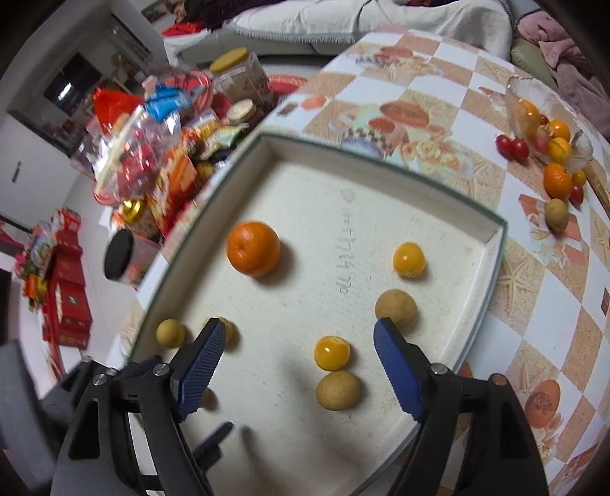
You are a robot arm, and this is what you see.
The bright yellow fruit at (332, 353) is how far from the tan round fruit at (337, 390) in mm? Roughly 23 mm in a straight line.
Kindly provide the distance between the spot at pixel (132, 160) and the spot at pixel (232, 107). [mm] That's roughly 277 mm.
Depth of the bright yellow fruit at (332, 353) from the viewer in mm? That's 128 mm.
